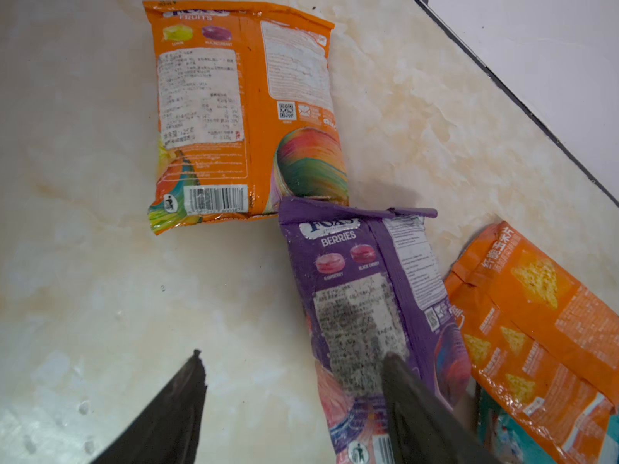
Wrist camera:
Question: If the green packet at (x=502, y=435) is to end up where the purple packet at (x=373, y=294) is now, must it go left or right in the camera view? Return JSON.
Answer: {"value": "left"}

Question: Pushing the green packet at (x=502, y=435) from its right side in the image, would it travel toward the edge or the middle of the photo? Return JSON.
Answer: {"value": "the middle"}

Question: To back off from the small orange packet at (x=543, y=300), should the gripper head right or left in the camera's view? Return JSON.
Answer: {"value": "left"}

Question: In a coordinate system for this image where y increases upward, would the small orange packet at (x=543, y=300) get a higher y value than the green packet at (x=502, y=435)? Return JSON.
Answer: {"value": "yes"}

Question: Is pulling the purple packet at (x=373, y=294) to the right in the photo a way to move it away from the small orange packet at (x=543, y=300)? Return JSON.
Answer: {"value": "no"}

